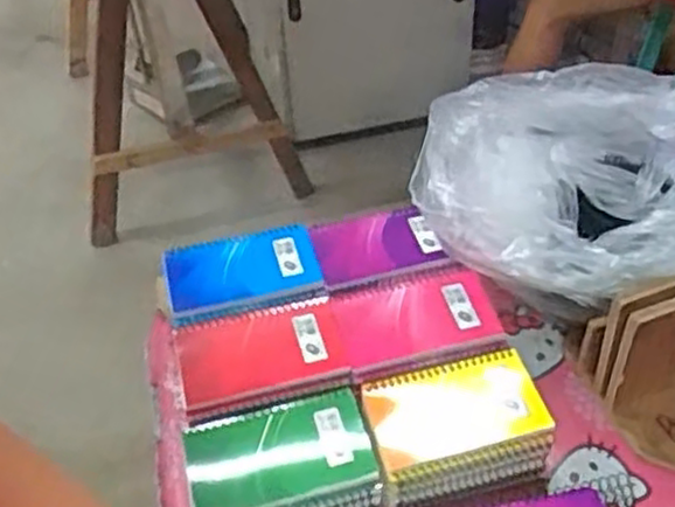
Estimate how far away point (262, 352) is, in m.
0.682
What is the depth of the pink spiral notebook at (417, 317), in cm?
71.7
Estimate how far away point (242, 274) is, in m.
0.748
